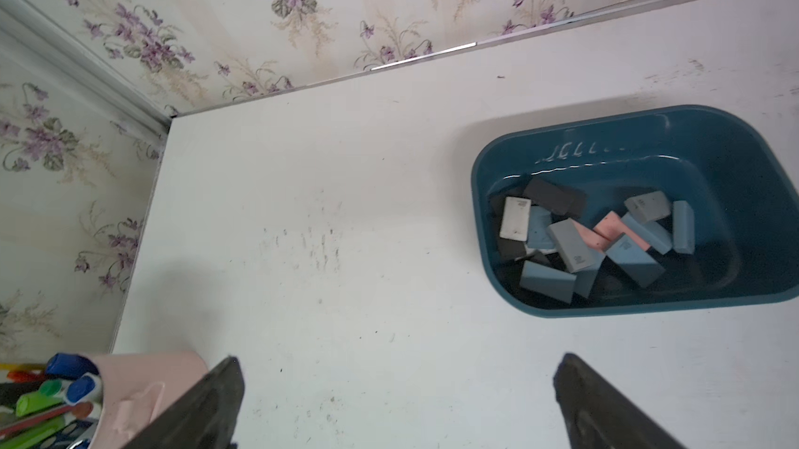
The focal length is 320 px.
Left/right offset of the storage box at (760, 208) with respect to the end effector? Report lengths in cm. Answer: 30.4 centimeters to the right
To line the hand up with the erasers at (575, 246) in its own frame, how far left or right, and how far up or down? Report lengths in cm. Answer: 16.1 centimeters to the right; 8.5 centimeters down
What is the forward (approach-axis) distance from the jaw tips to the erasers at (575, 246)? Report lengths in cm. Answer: approx. 17.8 centimeters
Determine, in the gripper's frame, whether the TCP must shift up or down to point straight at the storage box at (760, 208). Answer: down
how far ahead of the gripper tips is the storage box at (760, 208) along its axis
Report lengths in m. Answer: approx. 0.170 meters
